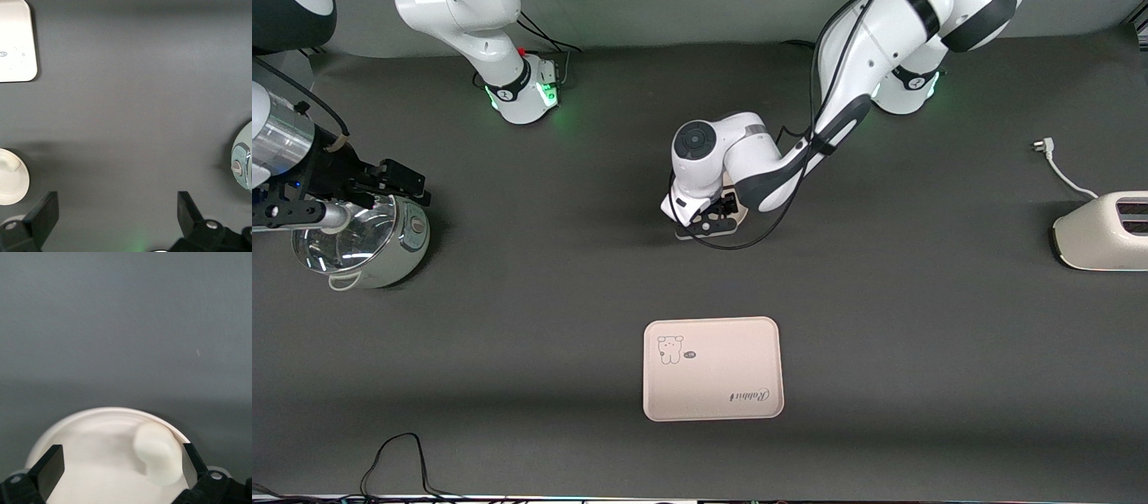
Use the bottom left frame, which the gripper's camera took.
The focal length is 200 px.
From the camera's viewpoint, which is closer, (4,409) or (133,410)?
(133,410)

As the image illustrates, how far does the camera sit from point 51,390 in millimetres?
239

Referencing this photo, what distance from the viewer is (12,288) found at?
0.22m

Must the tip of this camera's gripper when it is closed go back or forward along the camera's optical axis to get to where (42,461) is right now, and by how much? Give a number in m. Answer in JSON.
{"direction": "back", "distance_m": 0.036}

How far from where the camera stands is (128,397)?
9.08 inches

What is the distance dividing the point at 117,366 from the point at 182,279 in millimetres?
113

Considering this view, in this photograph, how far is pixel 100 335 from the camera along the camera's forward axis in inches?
8.74

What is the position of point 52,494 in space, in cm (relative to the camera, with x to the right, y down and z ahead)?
(-8.8, 14.0, 24.6)

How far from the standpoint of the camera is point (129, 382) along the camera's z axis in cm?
22.7

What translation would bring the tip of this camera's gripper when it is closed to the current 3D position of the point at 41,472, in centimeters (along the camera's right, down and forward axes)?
(-4.7, -0.9, -4.5)

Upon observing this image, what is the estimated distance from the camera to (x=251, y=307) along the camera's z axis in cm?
20.1

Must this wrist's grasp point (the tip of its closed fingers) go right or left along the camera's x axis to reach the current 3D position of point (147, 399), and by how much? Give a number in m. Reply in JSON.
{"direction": "right", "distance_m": 0.026}

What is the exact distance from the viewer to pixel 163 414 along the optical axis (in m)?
0.23

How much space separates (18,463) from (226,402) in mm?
262

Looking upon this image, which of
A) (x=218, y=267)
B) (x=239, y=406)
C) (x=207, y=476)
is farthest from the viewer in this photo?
(x=239, y=406)

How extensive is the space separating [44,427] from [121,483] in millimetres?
115

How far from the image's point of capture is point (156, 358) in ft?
0.72

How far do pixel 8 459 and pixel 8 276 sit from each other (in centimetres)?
21.4

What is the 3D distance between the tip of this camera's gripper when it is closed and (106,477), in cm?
10.1

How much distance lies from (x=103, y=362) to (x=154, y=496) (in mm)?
171

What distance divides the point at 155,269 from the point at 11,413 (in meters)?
0.23

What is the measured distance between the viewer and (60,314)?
223 millimetres

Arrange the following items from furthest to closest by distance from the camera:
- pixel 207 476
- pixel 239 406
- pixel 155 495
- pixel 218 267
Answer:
pixel 155 495, pixel 239 406, pixel 218 267, pixel 207 476

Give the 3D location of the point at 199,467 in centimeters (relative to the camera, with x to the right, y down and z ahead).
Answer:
(4.2, 5.1, 11.4)

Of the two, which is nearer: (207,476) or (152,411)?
(207,476)

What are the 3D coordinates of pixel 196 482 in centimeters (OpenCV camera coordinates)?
(3.9, 5.8, 10.9)

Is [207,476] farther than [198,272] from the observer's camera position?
No
